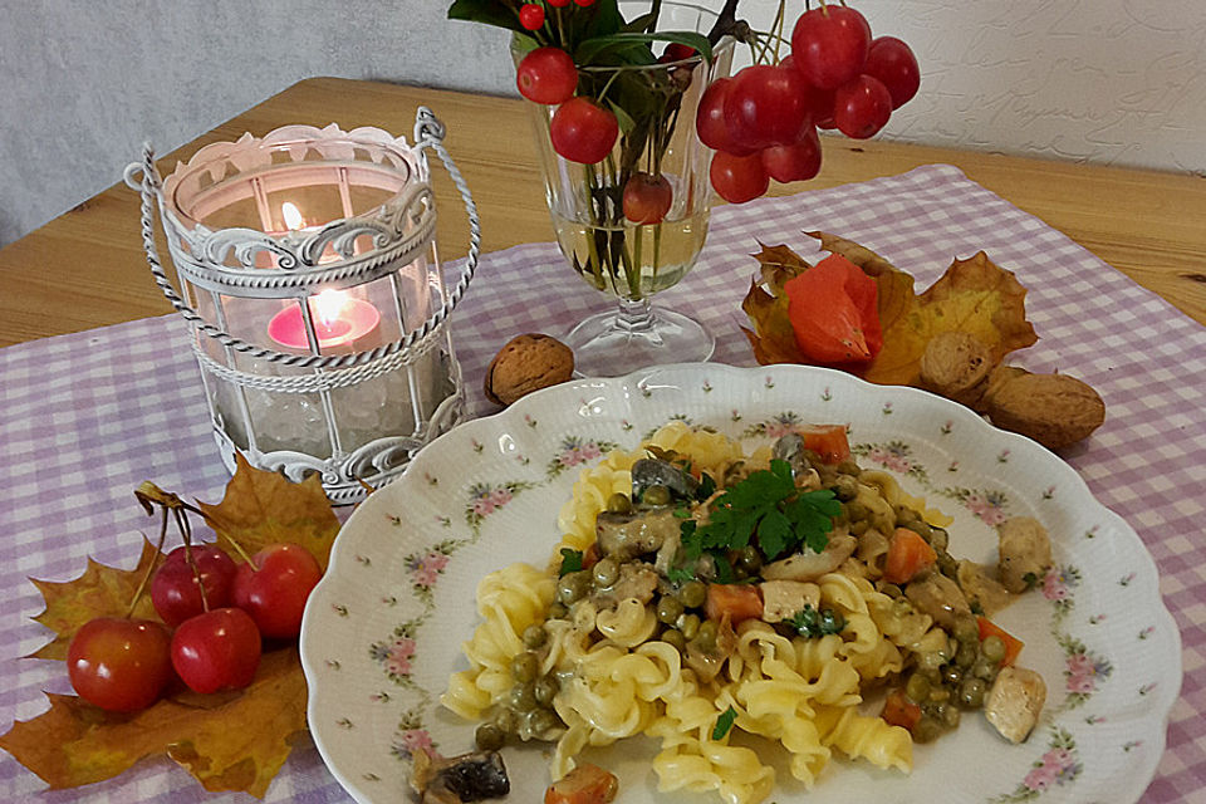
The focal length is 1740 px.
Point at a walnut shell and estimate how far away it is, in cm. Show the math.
Pixel: (1047, 408)
Edges: (986, 401), (1104, 415)
Apparent size = √((1104 - 986)² + (415 - 401)²) = 119 px
Real size ≈ 4.2 cm
Distance from the camera = focal length · real size / apparent size = 1740 · 4.2 / 119 = 61.4 cm
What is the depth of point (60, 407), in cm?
67.2
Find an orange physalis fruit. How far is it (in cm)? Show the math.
Pixel: (834, 312)
Edges: (817, 264), (854, 362)
Apparent size = √((854 - 817)² + (362 - 264)²) = 105 px
Real size ≈ 3.8 cm
Distance from the camera = focal length · real size / apparent size = 1740 · 3.8 / 105 = 63.0 cm
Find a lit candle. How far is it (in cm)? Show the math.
Pixel: (327, 322)
Edges: (268, 331), (380, 314)
Apparent size = √((380 - 268)² + (331 - 314)²) = 113 px
Real size ≈ 3.9 cm
Distance from the camera = focal length · real size / apparent size = 1740 · 3.9 / 113 = 60.1 cm
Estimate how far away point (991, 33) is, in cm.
83.1
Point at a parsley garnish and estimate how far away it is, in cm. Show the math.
Pixel: (765, 516)
Edges: (681, 532), (839, 503)
Apparent size = √((839 - 681)² + (532 - 503)²) = 161 px
Real size ≈ 4.8 cm
Distance from the camera = focal length · real size / apparent size = 1740 · 4.8 / 161 = 51.9 cm
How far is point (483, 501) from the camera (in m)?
0.585
